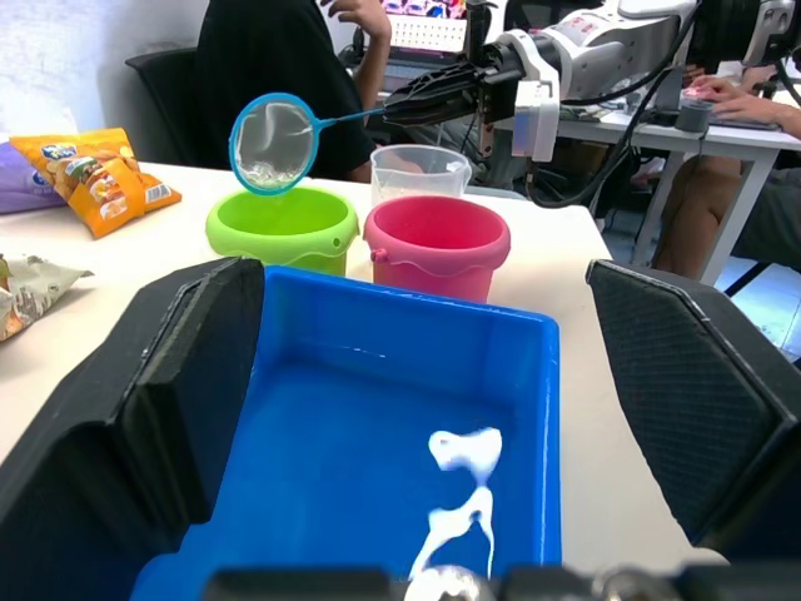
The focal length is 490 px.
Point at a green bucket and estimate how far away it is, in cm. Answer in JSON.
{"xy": [309, 218], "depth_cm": 42.5}
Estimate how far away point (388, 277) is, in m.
0.37
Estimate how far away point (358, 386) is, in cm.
33.9
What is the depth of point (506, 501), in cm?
26.1
